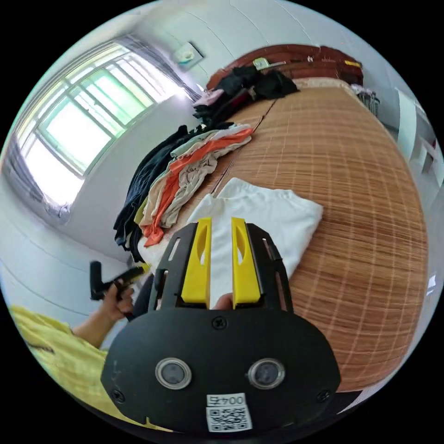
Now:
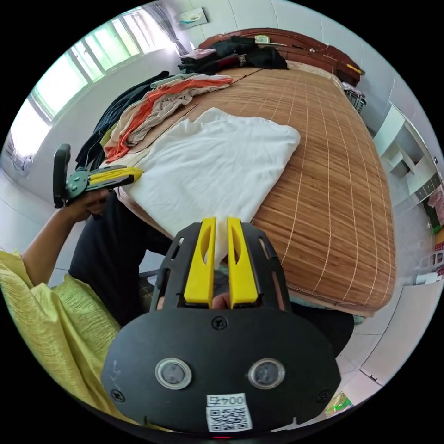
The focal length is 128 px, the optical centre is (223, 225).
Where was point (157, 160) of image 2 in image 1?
hidden
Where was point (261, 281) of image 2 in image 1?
on the gripper
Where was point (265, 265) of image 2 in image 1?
on the gripper
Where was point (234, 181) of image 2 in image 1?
hidden
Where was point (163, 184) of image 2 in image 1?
hidden
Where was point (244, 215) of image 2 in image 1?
hidden
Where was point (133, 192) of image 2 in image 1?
hidden
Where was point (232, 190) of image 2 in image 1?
hidden
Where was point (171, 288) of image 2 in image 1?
on the gripper
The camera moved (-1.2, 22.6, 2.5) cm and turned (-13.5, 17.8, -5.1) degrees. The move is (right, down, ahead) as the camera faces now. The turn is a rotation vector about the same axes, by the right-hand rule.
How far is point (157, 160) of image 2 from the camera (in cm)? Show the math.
Match in image 1: hidden, so can't triangulate
Depth by eye ≈ 29.8 cm
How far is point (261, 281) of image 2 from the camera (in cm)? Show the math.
Match in image 1: it moves with the camera, so can't triangulate
Depth by eye ≈ 6.7 cm
